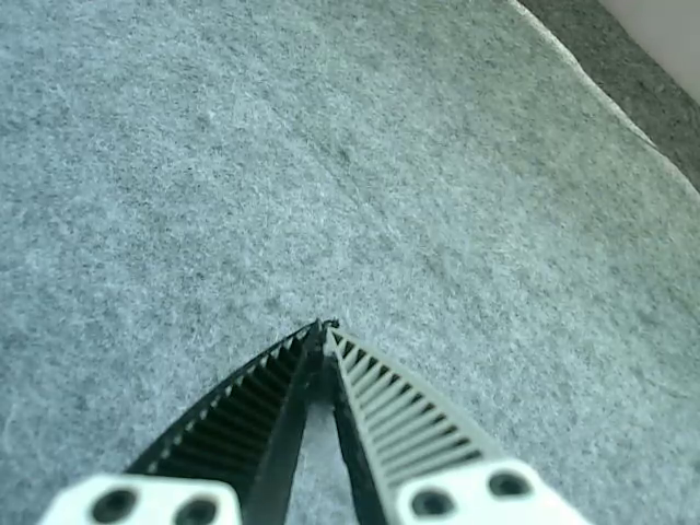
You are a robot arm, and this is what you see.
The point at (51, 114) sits 18.0 centimetres from the camera.
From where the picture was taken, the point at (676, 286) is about 27.2 centimetres away.
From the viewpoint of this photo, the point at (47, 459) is 13.8 centimetres away.
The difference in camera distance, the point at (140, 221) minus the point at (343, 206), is -3.5 centimetres.
